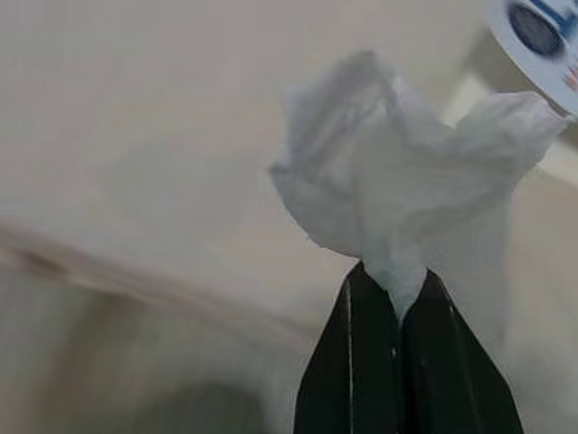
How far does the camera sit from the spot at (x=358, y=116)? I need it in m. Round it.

0.10 meters

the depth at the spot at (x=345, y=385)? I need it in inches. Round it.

3 inches

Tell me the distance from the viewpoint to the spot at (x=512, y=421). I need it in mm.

67 millimeters

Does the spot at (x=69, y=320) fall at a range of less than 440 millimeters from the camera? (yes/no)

no

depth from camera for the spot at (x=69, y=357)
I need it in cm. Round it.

85 centimeters

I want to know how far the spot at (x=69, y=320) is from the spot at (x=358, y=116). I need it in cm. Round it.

85 centimeters

